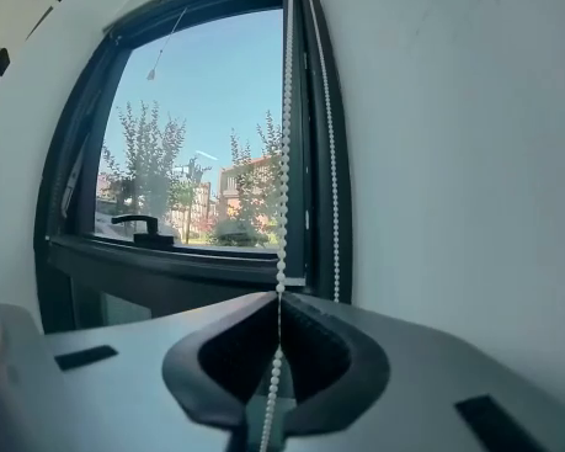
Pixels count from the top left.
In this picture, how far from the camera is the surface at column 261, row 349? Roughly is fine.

Approximately 4 inches

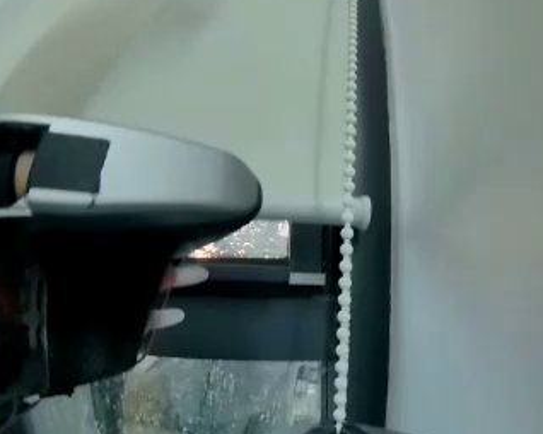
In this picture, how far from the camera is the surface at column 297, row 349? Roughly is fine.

Approximately 8 inches

